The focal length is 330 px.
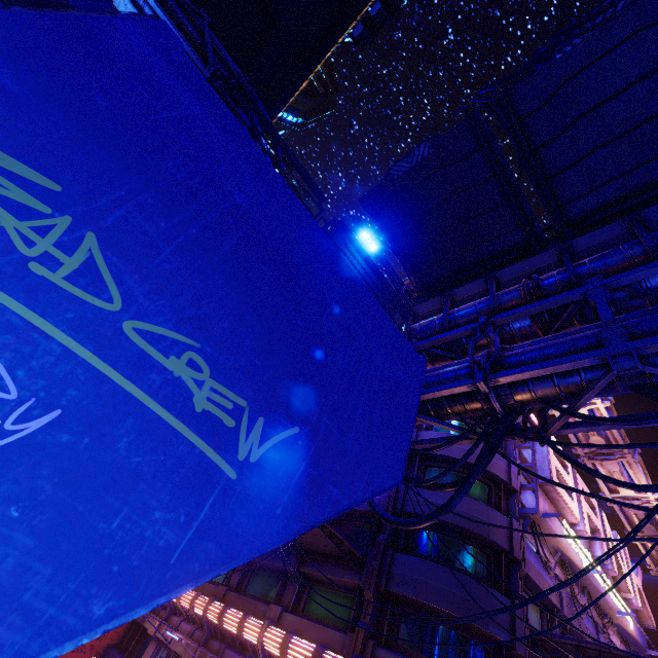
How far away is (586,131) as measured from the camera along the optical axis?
7965mm

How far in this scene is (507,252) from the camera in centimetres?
1023

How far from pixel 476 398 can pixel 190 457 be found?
7029mm

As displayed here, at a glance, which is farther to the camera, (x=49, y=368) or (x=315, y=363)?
(x=315, y=363)

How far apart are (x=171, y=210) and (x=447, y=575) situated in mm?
15093

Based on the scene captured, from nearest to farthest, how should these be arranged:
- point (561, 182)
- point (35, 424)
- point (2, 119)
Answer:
point (35, 424), point (2, 119), point (561, 182)

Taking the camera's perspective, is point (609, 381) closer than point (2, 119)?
No

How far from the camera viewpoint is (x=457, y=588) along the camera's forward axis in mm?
12109

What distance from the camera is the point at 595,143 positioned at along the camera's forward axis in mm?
8039

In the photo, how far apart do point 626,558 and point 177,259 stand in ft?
99.5

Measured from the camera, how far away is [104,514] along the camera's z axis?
2.54 m

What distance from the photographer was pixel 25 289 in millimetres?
2648

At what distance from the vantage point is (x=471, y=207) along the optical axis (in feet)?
32.6

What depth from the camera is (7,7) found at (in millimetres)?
3268

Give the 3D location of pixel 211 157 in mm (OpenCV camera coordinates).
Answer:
(-1630, -2370, 4555)

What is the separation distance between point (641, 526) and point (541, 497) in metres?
12.8

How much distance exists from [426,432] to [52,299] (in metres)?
17.5

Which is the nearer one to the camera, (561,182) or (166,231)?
(166,231)

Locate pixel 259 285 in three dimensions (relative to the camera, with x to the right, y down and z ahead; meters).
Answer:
(-0.93, -0.59, 4.42)

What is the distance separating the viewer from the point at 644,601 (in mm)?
20078

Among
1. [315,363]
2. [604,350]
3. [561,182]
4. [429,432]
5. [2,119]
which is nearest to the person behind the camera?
[2,119]

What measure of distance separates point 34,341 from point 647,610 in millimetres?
32524

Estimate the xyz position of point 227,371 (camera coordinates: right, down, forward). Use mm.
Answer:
(-1132, 477, 3678)
